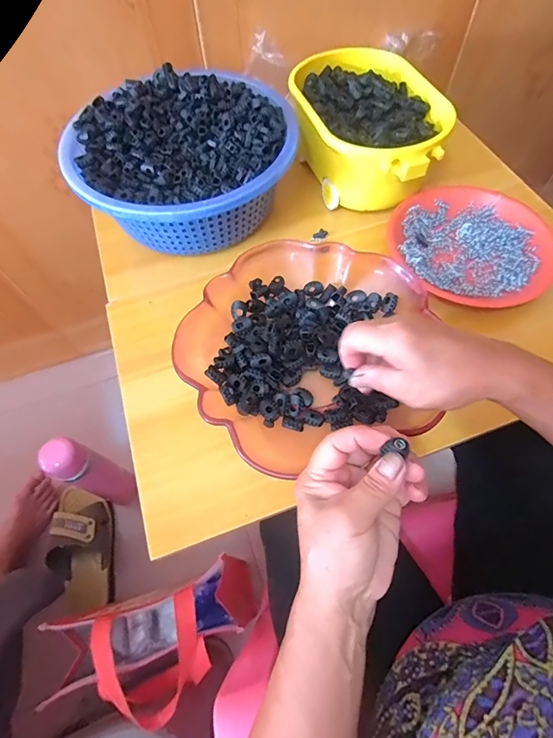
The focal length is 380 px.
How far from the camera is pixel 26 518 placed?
29.94 inches

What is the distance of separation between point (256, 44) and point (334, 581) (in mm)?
672

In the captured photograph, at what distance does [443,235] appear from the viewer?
1.602 feet

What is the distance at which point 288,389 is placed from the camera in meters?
0.396

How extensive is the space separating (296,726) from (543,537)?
0.445 meters

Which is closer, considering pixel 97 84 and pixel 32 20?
pixel 32 20

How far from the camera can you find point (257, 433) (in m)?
0.370

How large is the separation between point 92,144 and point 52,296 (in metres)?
0.435

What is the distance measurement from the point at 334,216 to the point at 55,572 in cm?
79.3

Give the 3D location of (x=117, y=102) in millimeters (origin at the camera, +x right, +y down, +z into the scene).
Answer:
(-198, -333, 469)

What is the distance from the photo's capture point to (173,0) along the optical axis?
47.4 centimetres

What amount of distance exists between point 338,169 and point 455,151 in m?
0.240

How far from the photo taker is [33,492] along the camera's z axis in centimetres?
80.0

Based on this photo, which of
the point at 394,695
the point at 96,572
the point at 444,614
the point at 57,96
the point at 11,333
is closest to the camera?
the point at 394,695

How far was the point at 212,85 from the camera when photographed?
0.474 metres

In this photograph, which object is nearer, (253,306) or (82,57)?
(253,306)

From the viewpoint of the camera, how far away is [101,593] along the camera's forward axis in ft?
2.520

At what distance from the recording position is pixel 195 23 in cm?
49.8

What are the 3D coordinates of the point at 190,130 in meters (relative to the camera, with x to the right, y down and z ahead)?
(-0.105, -0.293, 0.463)

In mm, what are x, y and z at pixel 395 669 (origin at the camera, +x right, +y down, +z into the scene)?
(100, 251, 330)

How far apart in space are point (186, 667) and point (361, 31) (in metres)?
0.984

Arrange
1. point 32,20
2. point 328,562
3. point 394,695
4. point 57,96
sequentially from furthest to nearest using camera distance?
point 57,96, point 32,20, point 394,695, point 328,562

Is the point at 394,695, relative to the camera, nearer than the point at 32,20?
Yes
